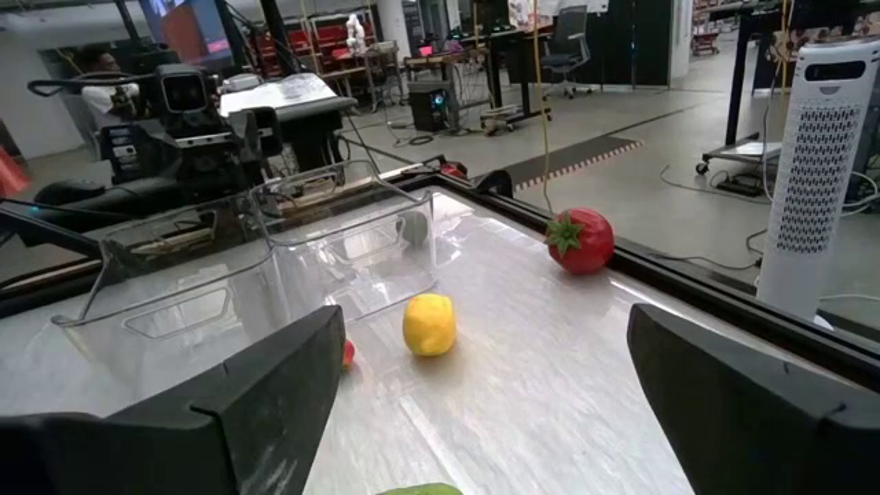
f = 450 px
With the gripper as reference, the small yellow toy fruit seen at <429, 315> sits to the left.
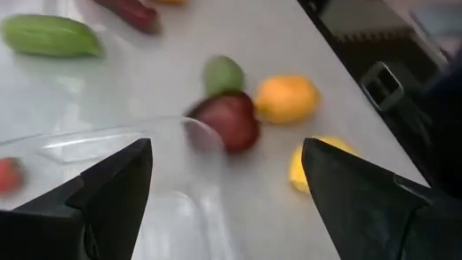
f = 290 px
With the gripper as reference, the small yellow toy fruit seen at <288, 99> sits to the right.
